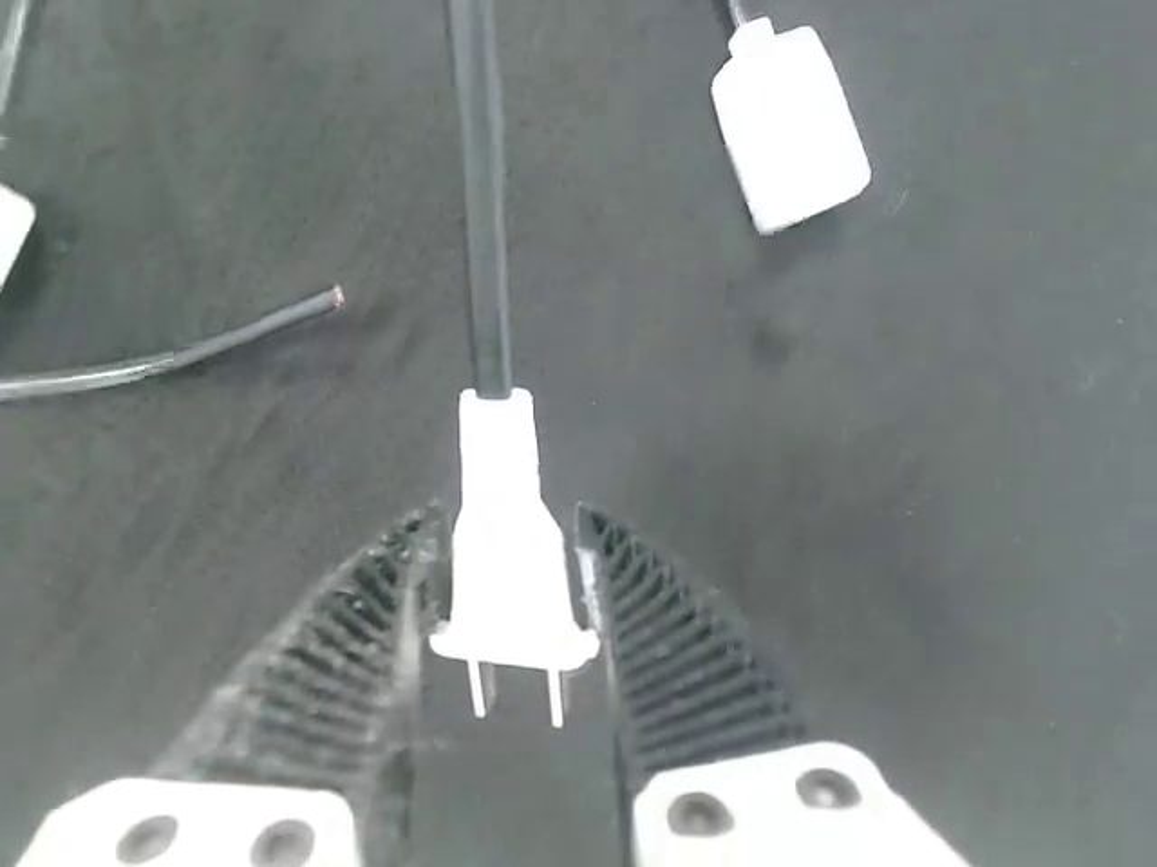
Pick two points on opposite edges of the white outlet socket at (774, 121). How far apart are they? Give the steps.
Physical span ≈ 3.8 cm
Edge pixels: (725, 140), (845, 96)
Span in pixels = √((845 − 725)² + (140 − 96)²) = 128 px
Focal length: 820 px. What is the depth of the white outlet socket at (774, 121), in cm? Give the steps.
Depth = focal length × physical span ÷ span in pixels = 820 × 3.8 ÷ 128 = 24.3 cm
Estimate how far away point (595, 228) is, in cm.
24.4
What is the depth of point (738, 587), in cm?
26.2
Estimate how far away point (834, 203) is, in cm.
24.8
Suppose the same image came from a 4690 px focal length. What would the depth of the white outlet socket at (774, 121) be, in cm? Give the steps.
Depth = focal length × physical span ÷ span in pixels = 4690 × 3.8 ÷ 128 = 139.2 cm
